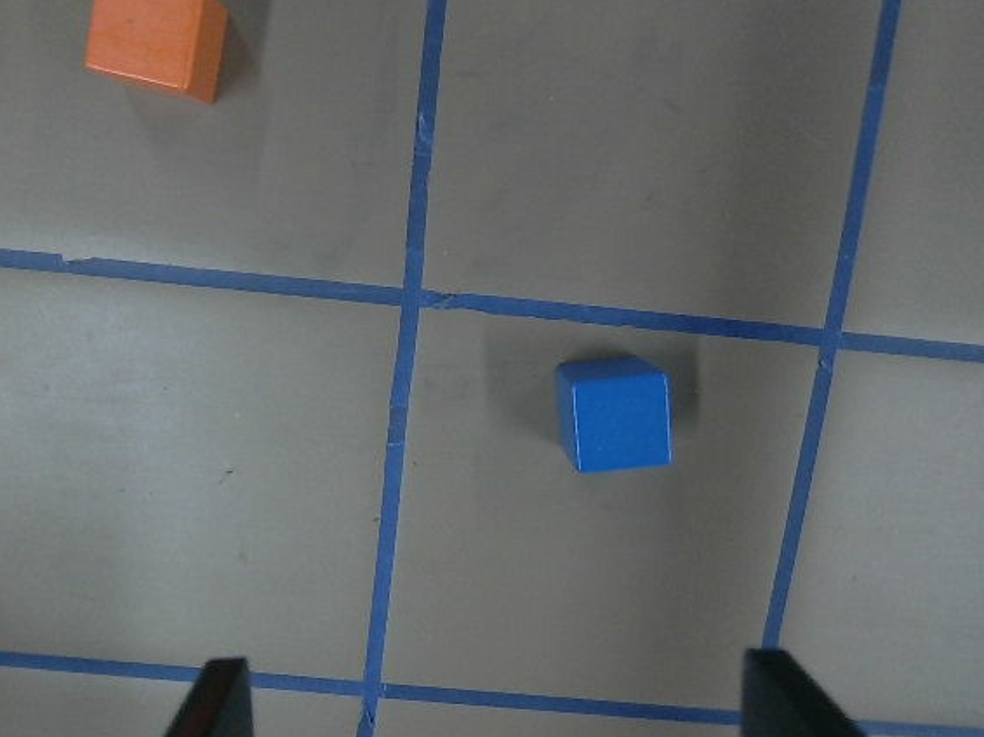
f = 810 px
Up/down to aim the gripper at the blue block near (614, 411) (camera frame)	up
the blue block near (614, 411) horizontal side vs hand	right
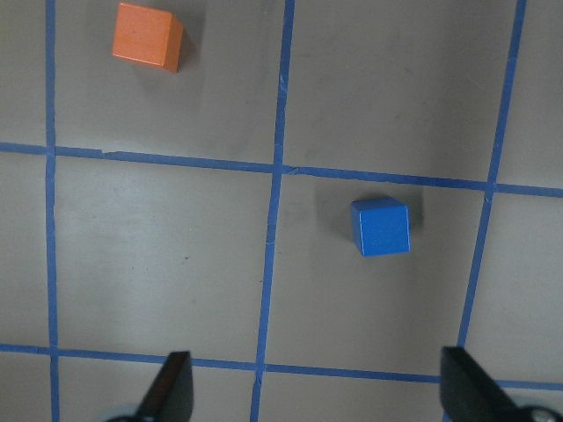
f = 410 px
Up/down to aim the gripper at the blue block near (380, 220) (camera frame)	up
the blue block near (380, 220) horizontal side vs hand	right
